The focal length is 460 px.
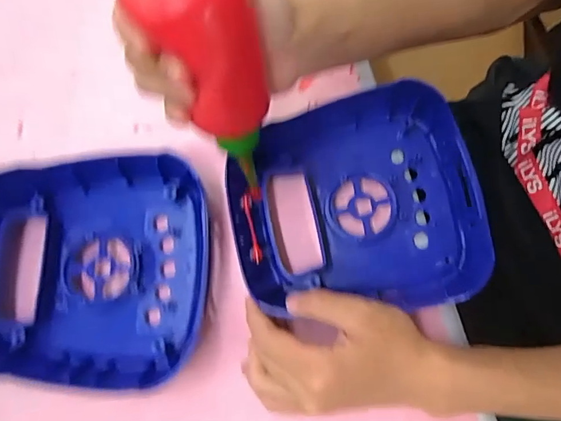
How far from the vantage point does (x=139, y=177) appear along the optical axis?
1.259 ft

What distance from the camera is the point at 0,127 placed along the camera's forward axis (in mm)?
420

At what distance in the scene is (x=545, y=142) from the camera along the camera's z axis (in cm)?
41.9

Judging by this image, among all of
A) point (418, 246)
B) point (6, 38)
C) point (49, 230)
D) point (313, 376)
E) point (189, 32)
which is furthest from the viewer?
point (6, 38)

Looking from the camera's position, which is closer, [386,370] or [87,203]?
[386,370]

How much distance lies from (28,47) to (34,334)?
0.24m

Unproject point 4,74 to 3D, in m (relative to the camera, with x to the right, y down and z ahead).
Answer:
(-0.233, -0.118, 0.429)

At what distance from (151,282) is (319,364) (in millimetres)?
158

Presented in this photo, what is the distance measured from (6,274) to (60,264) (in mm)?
35

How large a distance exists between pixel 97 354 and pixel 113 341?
14 millimetres

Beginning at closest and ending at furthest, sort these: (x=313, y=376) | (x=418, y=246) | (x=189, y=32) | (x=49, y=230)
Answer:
(x=189, y=32) → (x=313, y=376) → (x=418, y=246) → (x=49, y=230)

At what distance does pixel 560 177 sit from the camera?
0.40 m

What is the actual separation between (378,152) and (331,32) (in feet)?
0.35

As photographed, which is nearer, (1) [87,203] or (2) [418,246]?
(2) [418,246]

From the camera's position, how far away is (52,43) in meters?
0.43

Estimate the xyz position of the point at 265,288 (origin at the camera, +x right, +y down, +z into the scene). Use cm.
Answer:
(-0.9, 5.4, 32.1)

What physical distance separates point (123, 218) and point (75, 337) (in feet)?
0.31

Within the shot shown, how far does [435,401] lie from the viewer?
28.9 centimetres

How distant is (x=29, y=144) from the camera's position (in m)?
0.41

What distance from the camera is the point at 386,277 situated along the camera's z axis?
1.120 ft

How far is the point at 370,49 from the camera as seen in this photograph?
0.32 metres

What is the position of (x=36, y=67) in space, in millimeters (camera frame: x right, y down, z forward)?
(-206, -123, 425)

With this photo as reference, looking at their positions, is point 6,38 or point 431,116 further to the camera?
point 6,38
